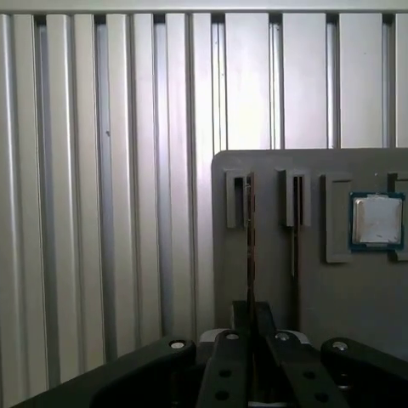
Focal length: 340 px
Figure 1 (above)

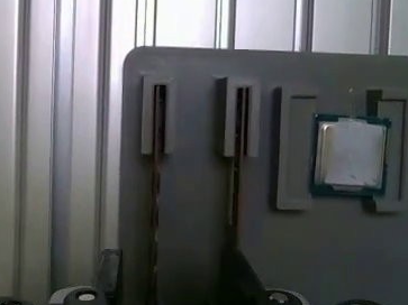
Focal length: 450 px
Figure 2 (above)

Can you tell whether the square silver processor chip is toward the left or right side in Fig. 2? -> Right
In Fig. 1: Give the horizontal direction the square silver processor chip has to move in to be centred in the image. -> Left
